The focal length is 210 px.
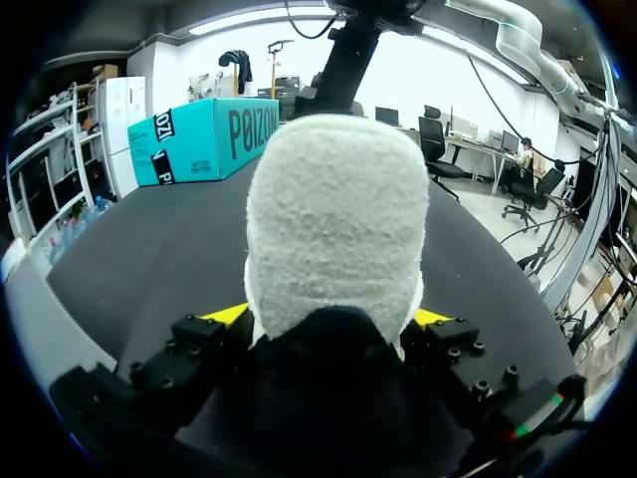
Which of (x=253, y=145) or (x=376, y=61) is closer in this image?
(x=253, y=145)

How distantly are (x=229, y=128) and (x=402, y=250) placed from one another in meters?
0.405

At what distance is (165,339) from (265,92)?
3.022 metres

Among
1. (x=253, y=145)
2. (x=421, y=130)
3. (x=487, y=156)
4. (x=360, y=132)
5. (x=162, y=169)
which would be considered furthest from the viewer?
(x=487, y=156)

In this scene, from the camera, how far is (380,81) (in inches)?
91.84

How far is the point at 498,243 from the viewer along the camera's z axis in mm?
210

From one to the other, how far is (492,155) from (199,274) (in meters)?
4.307

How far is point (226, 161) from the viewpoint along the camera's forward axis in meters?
0.354

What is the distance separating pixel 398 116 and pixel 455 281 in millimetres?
3111

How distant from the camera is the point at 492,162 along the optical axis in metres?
2.812

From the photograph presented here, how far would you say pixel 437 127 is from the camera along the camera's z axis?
6.736 ft

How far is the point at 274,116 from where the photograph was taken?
0.581 meters

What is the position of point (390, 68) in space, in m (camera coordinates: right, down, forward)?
(0.975, -2.396, 2.207)

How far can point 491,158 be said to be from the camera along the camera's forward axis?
2.769m

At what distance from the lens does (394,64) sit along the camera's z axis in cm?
216.7

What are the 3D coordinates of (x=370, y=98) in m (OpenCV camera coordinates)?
(0.681, -1.943, 2.488)

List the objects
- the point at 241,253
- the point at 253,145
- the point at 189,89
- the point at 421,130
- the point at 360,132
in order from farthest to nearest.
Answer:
the point at 189,89 > the point at 421,130 > the point at 253,145 > the point at 241,253 > the point at 360,132

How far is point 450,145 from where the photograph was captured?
2.512m

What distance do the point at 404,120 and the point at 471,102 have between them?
55.95 inches

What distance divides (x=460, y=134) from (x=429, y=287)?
3587 mm

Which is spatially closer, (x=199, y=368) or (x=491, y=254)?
(x=199, y=368)

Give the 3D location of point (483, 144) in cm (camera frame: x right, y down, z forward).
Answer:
(271.2, -151.3, 254.0)
